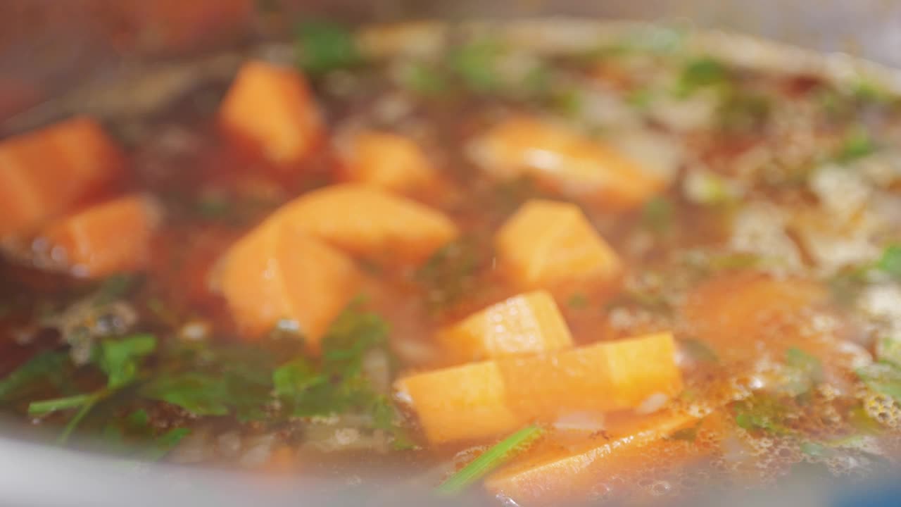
**Question:** Can I get the width of the chopped parsley seen at x=325, y=47?
**Answer:** The chopped parsley seen at x=325, y=47: about 1.3 cm.

**Question:** How far into the scene is the green onion seen at x=490, y=460, counting from the camera?
**Answer:** I'd say 19.0 cm.

**Question:** What depth does the camera see the carrot chunk seen at x=541, y=387 at?
**Answer:** Somewhere near 20.2 cm.

**Question:** Please identify which of the chopped parsley seen at x=325, y=47 and the green herb seen at x=116, y=379 is nearest the camera.
**Answer:** That's the green herb.

**Question:** How far back from the lens is the parsley leaf seen at x=191, y=392?
**Answer:** It's 20.5 cm away.

